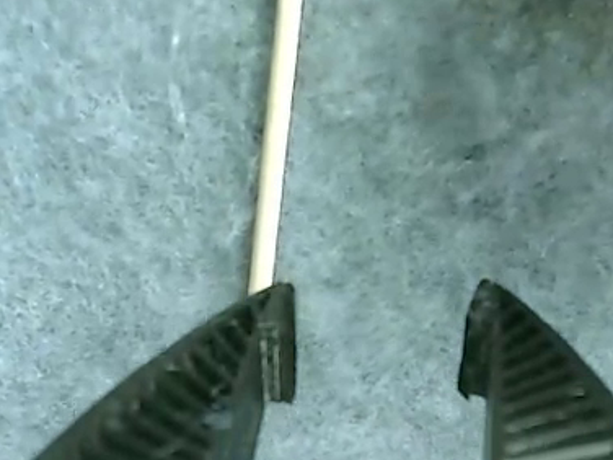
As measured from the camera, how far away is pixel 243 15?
164 millimetres

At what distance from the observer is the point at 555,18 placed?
0.546ft

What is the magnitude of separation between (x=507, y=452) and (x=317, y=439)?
0.358ft

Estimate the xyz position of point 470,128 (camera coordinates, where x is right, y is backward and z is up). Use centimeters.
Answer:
(3.9, -17.2, 2.4)

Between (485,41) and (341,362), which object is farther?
(341,362)

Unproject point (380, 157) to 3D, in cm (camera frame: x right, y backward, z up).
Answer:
(1.8, -17.4, 1.7)

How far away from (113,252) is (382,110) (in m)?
0.072

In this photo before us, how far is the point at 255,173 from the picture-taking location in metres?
0.174

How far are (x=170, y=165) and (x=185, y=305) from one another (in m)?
0.035

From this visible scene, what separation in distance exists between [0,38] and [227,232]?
6.7 centimetres

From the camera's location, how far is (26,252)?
6.98 inches

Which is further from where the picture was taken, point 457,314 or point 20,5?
point 457,314

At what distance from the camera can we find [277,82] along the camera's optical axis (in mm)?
166

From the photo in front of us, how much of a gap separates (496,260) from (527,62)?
0.160 feet

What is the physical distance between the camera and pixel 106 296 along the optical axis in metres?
0.181

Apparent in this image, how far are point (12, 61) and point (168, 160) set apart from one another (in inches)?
1.59

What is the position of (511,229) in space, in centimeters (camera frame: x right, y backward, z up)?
(5.0, -18.0, 0.0)

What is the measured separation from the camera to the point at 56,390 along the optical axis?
7.34 inches

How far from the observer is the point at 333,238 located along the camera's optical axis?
0.179 meters

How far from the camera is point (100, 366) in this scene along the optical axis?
0.608 feet
